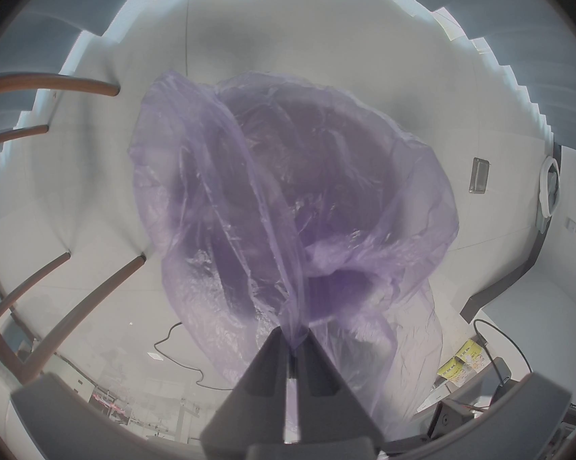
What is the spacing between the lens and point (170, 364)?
0.617 m

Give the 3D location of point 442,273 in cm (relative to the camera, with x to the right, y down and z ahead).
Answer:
(59.0, 16.1, 52.2)

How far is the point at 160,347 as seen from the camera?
55.3cm

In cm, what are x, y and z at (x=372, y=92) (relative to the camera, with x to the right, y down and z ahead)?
(17.6, -29.1, 29.0)

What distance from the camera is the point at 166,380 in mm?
715

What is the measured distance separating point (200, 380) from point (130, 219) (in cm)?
94.9

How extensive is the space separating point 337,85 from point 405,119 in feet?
0.575

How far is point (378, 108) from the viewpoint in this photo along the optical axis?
304mm

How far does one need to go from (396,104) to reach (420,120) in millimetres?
80

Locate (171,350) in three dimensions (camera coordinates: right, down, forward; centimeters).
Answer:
(-50.3, 51.0, 56.2)

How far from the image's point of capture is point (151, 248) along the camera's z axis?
1.230 feet

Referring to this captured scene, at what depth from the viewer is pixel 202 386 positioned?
74.6 centimetres

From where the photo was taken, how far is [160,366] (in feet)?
2.061

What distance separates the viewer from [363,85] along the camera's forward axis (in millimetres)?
284

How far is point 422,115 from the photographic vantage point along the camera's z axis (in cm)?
30.9
